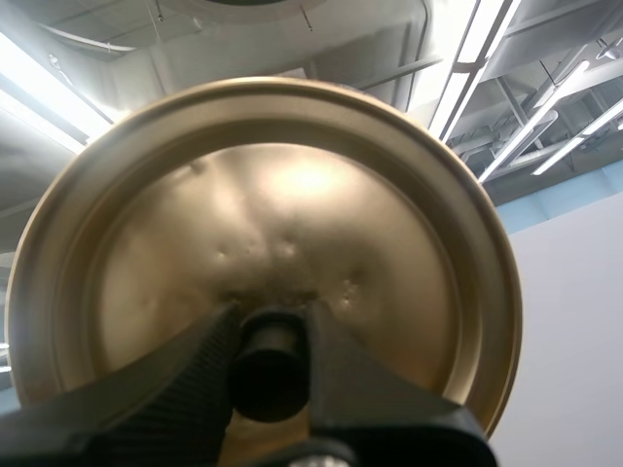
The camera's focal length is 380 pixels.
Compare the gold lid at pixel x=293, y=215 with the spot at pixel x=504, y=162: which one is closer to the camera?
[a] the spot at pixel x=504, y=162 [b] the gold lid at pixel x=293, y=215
[b]

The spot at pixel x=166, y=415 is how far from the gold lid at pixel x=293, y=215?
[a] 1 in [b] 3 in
[b]

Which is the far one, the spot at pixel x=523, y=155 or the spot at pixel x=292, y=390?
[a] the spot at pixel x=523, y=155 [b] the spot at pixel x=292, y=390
[a]

